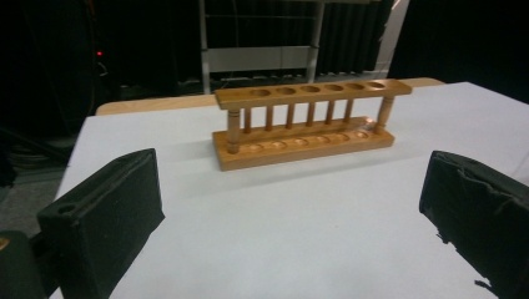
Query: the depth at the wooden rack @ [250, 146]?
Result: 33.5 centimetres
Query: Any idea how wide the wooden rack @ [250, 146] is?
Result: 9.1 centimetres
